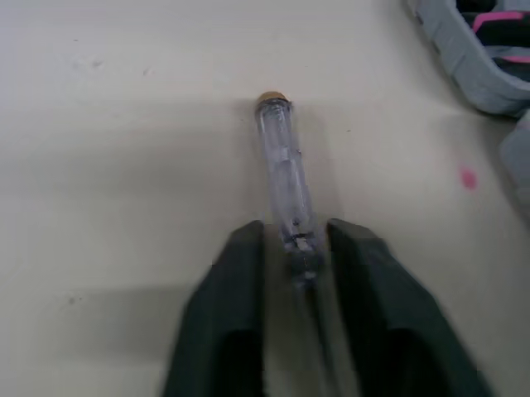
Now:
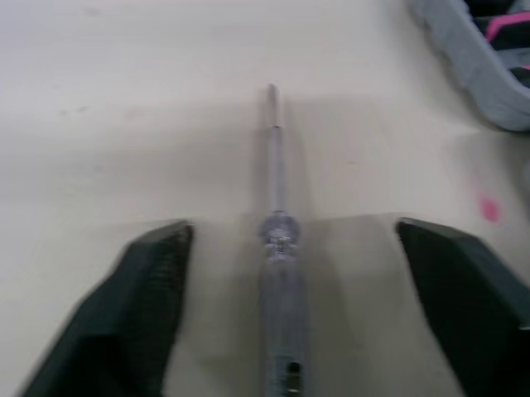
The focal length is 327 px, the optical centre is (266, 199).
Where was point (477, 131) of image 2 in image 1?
[460, 113]
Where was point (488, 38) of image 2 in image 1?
[473, 29]
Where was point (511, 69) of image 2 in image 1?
[493, 58]
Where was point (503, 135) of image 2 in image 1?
[482, 117]
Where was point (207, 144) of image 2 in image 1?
[214, 105]
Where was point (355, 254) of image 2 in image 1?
[350, 209]
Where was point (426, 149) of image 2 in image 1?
[414, 124]
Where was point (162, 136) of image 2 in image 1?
[172, 96]
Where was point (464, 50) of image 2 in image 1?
[452, 39]
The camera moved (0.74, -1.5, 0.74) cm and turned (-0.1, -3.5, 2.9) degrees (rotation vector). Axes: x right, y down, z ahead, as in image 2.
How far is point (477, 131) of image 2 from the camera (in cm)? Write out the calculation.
In image 1: (460, 113)
Lens distortion: small
With the camera's turn undone = (460, 113) rotated by (0.1, 3.5, -2.9) degrees = (483, 98)
Disparity in y = 98 − 131 = -33 px
Pixels from centre = 98 − 199 = -101 px
Depth = (focal length × move down − pixels from centre × move ahead) / disparity = (327 × (-1.5) − (-101) × 0.74) / (-33) = (-490.5 − (-74.74)) / (-33) = -415.76 / (-33) = 12.6 cm
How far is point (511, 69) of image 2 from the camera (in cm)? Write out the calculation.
In image 1: (493, 58)
Lens distortion: small
With the camera's turn undone = (493, 58) rotated by (0.1, 3.5, -2.9) degrees = (516, 39)
Disparity in y = 39 − 69 = -30 px
Pixels from centre = 39 − 199 = -160 px
Depth = (focal length × move down − pixels from centre × move ahead) / disparity = (327 × (-1.5) − (-160) × 0.74) / (-30) = (-490.5 − (-118.4)) / (-30) = -372.1 / (-30) = 12.4 cm
